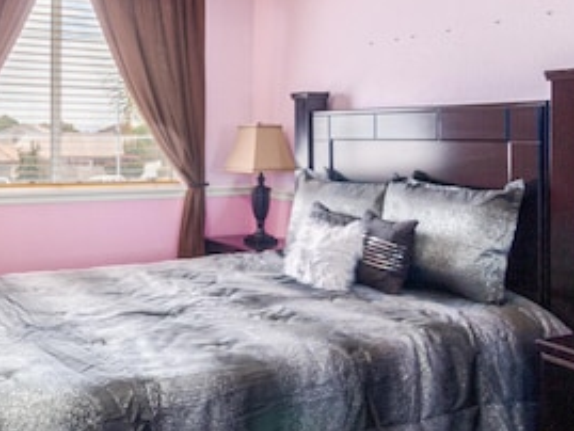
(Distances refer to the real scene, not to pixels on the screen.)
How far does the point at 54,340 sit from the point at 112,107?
2.35m

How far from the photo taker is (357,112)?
3.83 meters

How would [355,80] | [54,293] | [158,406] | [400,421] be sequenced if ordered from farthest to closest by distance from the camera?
[355,80], [54,293], [400,421], [158,406]

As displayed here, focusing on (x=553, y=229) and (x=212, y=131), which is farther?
(x=212, y=131)

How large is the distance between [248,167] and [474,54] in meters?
1.44

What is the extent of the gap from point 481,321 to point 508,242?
0.38 meters

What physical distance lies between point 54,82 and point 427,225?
7.67 ft

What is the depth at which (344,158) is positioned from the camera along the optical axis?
12.9 feet

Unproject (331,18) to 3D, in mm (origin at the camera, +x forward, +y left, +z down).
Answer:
(4097, -254, -1157)

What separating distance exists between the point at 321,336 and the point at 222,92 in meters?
2.65

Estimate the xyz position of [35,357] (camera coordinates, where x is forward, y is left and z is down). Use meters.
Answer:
(1.99, 0.72, 0.40)

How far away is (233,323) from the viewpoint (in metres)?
2.46

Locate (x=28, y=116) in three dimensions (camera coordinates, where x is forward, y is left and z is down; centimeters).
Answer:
(395, 151, -58)

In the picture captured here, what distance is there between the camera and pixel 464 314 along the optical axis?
8.59 ft

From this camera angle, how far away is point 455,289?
2.88 metres

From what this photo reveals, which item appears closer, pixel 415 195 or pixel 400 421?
pixel 400 421

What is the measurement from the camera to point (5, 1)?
365 cm

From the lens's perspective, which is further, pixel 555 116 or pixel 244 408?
pixel 555 116

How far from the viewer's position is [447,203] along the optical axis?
300 centimetres

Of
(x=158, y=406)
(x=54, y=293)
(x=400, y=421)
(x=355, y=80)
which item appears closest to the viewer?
(x=158, y=406)

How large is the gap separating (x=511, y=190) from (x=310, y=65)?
178 centimetres

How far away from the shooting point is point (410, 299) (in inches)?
112

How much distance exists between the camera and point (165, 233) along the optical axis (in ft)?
14.7
